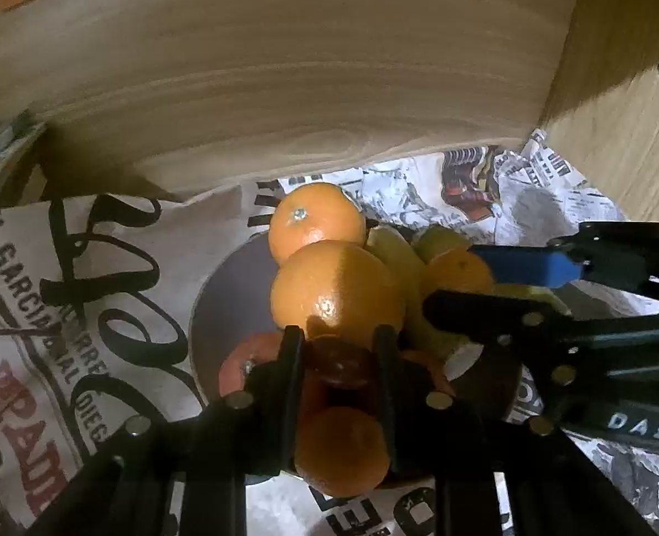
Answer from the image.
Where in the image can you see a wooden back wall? column 286, row 86
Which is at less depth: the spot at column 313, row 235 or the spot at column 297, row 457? The spot at column 297, row 457, I think.
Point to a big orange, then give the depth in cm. column 335, row 289, 14.4 cm
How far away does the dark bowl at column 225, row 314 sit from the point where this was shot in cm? Around 19.2 cm.
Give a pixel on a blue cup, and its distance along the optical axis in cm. I don't see the blue cup anywhere in the frame.
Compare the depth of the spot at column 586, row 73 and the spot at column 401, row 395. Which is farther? The spot at column 586, row 73 sits farther back.
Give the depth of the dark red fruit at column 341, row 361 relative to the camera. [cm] 12.5 cm or so.
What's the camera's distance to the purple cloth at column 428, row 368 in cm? This photo doesn't show any purple cloth.
